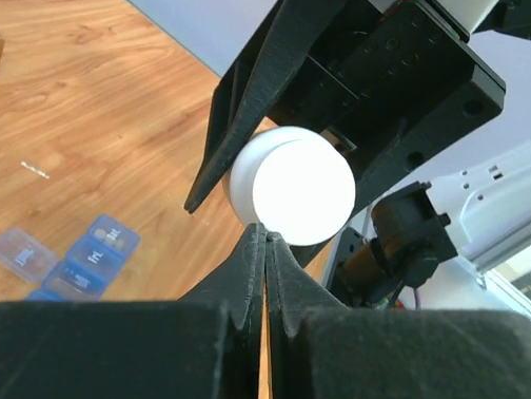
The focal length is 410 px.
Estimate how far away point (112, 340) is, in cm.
3.3
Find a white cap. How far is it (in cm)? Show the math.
Location: (292, 183)
Opposite edges: (236, 159), (351, 210)
Apparent size = sqrt((351 - 236)**2 + (210 - 159)**2) = 126 px
Physical size ~ 4.7 cm
Depth = focal length * physical size / apparent size = 410 * 4.7 / 126 = 15.3 cm
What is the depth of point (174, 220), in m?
0.419
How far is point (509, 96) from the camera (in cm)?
64.0
